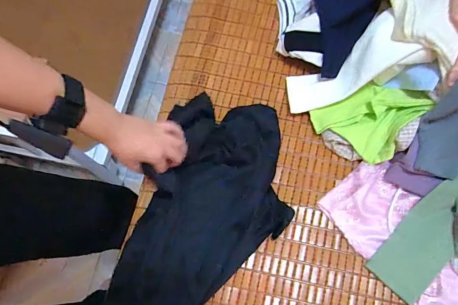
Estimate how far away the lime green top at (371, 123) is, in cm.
59.2
